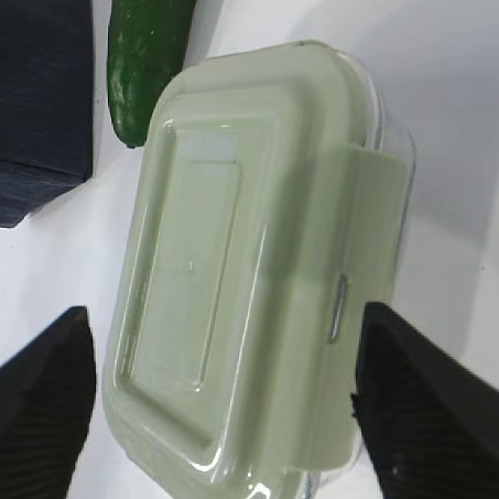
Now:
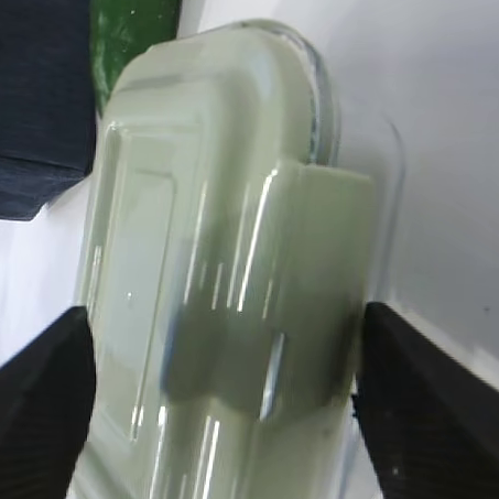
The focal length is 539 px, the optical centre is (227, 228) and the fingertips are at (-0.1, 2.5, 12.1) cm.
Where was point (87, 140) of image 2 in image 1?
[86, 148]
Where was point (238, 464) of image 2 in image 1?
[310, 386]
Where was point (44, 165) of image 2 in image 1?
[45, 170]
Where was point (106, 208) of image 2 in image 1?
[160, 196]
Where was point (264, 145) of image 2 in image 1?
[331, 134]
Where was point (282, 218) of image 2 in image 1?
[348, 187]
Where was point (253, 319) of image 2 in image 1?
[324, 265]
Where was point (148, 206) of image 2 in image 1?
[211, 190]
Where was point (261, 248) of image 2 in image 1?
[331, 210]
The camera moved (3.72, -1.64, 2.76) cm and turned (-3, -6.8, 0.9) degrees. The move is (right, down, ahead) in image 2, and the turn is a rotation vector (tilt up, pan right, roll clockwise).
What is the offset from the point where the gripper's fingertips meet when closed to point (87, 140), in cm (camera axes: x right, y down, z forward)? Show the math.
Match in image 1: (86, 148)
Lens distortion: small
Without the rotation = (86, 148) rotated by (3, 6.8, -0.9) degrees = (150, 123)
Disparity in x = 150 − 87 = 63 px
Pixels from centre = 150 − 227 = -77 px
Depth = (focal length × move right − pixels from centre × move ahead) / disparity = (539 × 3.72 − (-77) × 2.76) / 63 = (2005.08 − (-212.52)) / 63 = 2217.6 / 63 = 35.2 cm
Right of the camera = (x − centre x) × depth / focal length = (87 − 227) × 35.2 / 539 = -9.1 cm
Down from the camera = (y − centre y) × depth / focal length = (140 − 228) × 35.2 / 539 = -5.7 cm
Offset = (right, down, depth) − fingertips = (-9.1, -5.7, 35.2) − (-0.1, 2.5, 12.1) = (-9.0, -8.2, 23.1) cm
If I closed now, would that point be between the fingertips? no
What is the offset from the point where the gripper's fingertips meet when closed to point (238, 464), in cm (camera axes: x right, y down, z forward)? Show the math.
Match in image 1: (310, 386)
Lens distortion: small
Without the rotation = (310, 386) rotated by (3, 6.8, -0.9) degrees = (378, 358)
Disparity in x = 378 − 238 = 140 px
Pixels from centre = 378 − 227 = 151 px
Depth = (focal length × move right − pixels from centre × move ahead) / disparity = (539 × 3.72 − 151 × 2.76) / 140 = (2005.08 − 416.76) / 140 = 1588.32 / 140 = 11.3 cm
Right of the camera = (x − centre x) × depth / focal length = (238 − 227) × 11.3 / 539 = 0.2 cm
Down from the camera = (y − centre y) × depth / focal length = (464 − 228) × 11.3 / 539 = 4.9 cm
Offset = (right, down, depth) − fingertips = (0.2, 4.9, 11.3) − (-0.1, 2.5, 12.1) = (0.3, 2.4, -0.8) cm
If I closed now, would that point be between the fingertips? no
